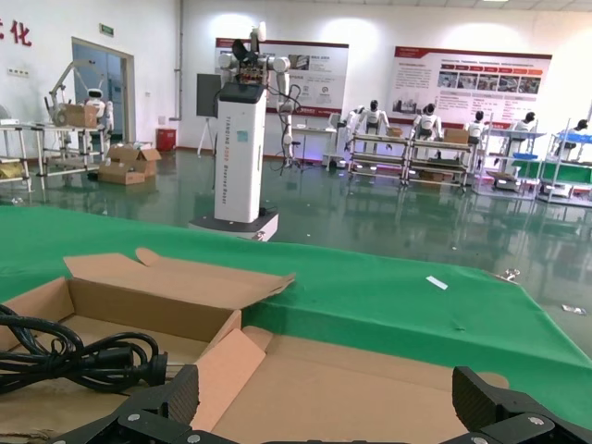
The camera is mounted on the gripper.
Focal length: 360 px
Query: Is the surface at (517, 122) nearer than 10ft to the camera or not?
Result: no
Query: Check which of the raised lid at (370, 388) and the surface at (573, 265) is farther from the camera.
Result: the surface at (573, 265)
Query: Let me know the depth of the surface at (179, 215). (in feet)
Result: 11.8ft
